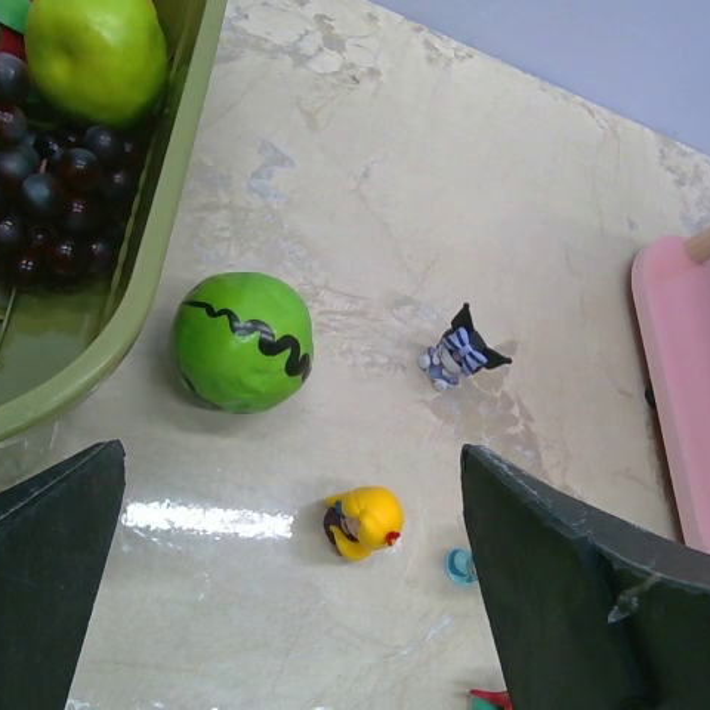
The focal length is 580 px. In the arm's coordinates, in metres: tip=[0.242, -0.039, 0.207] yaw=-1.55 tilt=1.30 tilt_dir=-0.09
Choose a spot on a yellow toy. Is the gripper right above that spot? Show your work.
Yellow toy: pixel (363, 521)
Going straight down, the gripper lands at: (164, 545)
Offset right in the picture ≈ 0.096 m
Offset up in the picture ≈ 0.012 m
Picture right, in the arm's axes = (cos(yaw), sin(yaw)) = (cos(-1.55), sin(-1.55)) = (0.021, -1.000)
Picture up, in the arm's axes = (-sin(yaw), cos(yaw)) = (1.000, 0.021)
Move = offset right × picture right + offset up × picture up = 0.096 × (0.021, -1.000) + 0.012 × (1.000, 0.021) = (0.014, -0.096) m
Goal = tip + move = (0.242, -0.039) + (0.014, -0.096) = (0.256, -0.135) m
Distance to move = √(0.014² + (-0.096)²) = 0.097 m
Lined up (within 0.02 m)? 0.097 ≥ 0.02, so no
